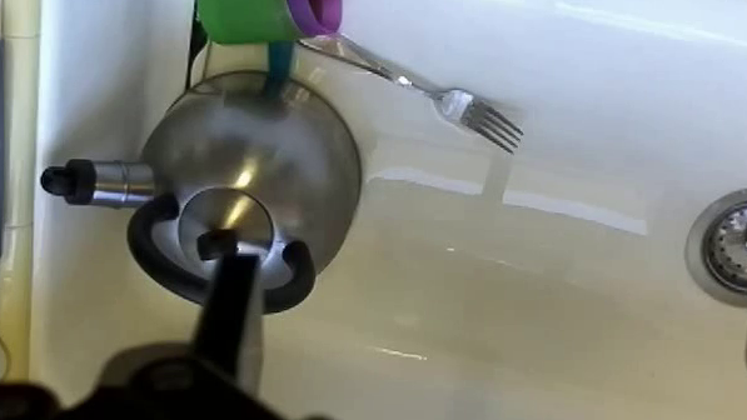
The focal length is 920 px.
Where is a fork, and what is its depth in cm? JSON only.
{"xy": [466, 110], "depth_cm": 78.0}
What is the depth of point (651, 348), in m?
0.83
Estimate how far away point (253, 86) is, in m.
0.76
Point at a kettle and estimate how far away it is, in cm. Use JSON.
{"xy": [243, 181], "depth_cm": 71.5}
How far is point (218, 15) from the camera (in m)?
0.76
